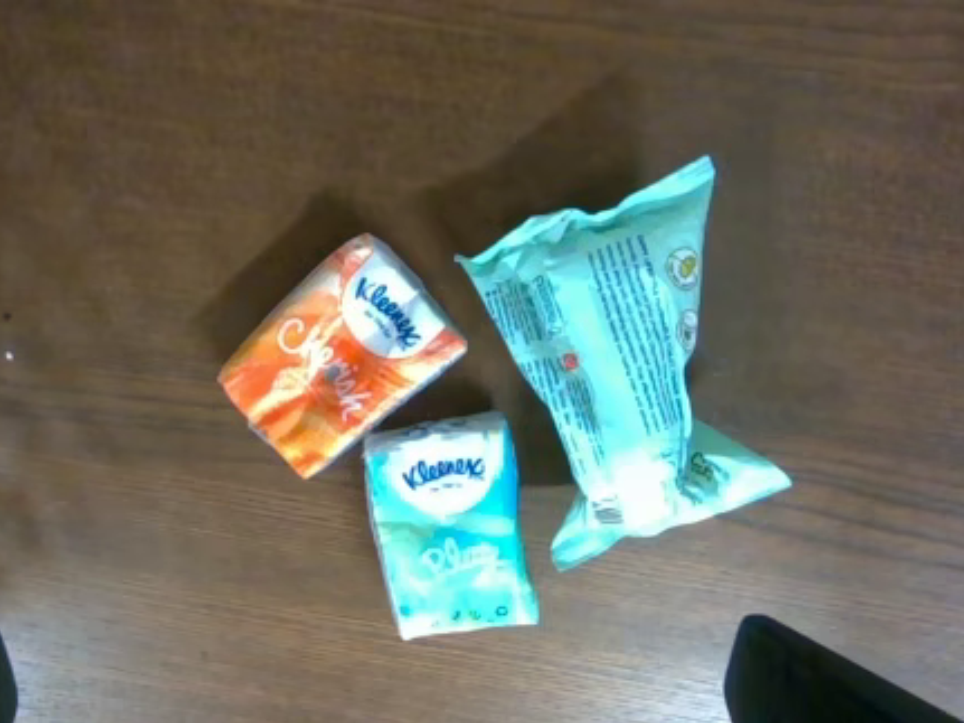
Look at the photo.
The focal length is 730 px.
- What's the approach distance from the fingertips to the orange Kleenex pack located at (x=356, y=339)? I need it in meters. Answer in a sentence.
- Depth-wise, along the approach, the orange Kleenex pack located at (x=356, y=339) lies in front of the fingers by 0.164 m.
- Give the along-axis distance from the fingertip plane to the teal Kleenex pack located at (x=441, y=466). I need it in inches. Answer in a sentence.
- Along where the gripper points, the separation between its tips and the teal Kleenex pack located at (x=441, y=466) is 5.7 in.
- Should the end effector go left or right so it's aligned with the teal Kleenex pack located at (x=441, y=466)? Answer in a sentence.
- For alignment with the teal Kleenex pack located at (x=441, y=466), the direction of travel is right.
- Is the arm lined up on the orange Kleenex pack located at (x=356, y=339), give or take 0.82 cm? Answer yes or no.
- no
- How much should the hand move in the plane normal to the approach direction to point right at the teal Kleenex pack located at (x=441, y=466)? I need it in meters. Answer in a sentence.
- The sideways and vertical offset from the gripper's axis to the teal Kleenex pack located at (x=441, y=466) is 0.023 m to the right and 0.057 m down.
